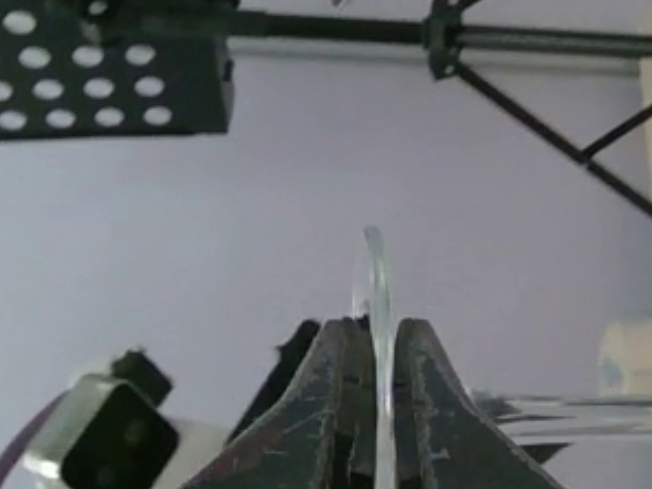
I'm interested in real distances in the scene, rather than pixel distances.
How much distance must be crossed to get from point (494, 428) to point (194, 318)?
927 millimetres

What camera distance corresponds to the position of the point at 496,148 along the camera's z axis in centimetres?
107.9

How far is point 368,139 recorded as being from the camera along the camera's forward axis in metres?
1.08

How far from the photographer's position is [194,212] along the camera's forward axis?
41.41 inches

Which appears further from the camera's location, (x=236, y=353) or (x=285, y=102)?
(x=285, y=102)

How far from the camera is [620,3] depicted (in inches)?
40.59

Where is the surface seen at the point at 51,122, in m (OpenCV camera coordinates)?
(-0.242, -0.110, 0.869)

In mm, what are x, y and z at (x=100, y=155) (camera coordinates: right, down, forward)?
(-247, -100, 1078)

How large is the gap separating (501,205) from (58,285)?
48.1cm

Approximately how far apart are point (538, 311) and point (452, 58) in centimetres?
40.1

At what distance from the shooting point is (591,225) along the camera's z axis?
3.422 ft

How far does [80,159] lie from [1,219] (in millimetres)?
104

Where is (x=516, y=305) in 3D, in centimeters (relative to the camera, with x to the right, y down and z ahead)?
(20.5, 6.4, 101.1)

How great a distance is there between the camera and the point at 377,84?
43.72 inches

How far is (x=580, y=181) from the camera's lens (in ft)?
3.49

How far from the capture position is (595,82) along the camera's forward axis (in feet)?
3.65

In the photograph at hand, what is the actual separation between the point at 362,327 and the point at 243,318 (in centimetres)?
88.8

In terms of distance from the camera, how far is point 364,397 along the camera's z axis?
10.8cm
